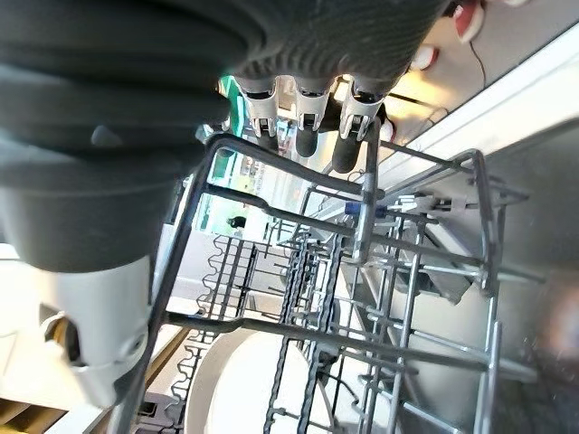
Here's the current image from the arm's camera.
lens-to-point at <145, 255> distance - 3 inches
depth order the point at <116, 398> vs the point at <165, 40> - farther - the point at <116, 398>
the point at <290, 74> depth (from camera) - 3 inches
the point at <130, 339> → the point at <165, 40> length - 3 inches
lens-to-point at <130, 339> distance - 3 inches
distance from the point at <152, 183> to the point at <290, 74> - 2 inches
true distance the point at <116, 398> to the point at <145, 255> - 2 inches
